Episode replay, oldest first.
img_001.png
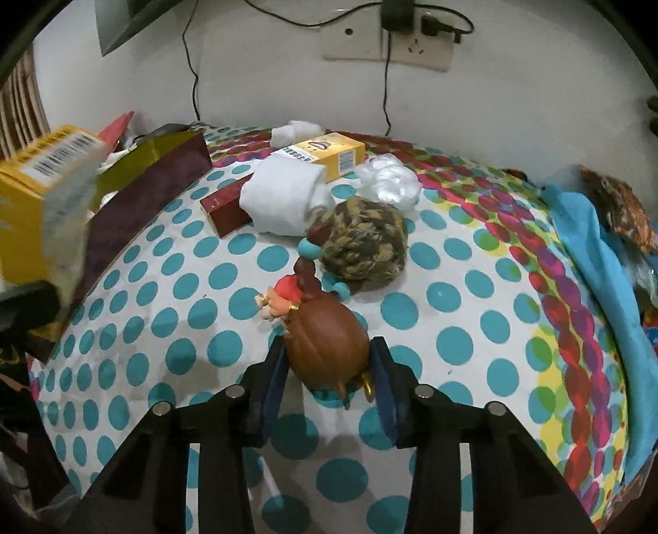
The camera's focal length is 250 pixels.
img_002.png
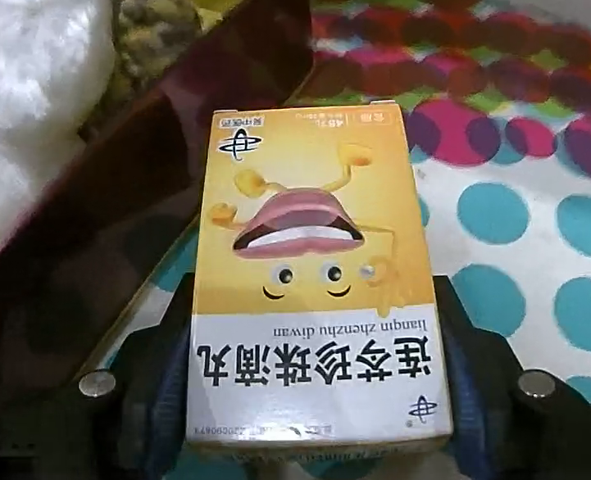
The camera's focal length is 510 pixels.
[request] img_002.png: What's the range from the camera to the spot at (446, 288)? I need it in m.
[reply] The depth is 0.11 m.
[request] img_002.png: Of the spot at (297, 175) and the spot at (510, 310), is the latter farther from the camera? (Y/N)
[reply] Y
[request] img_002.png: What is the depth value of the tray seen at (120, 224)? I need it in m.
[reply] Depth: 0.13 m.
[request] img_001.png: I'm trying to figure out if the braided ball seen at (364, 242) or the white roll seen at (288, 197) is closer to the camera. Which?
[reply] It looks like the braided ball is nearer.
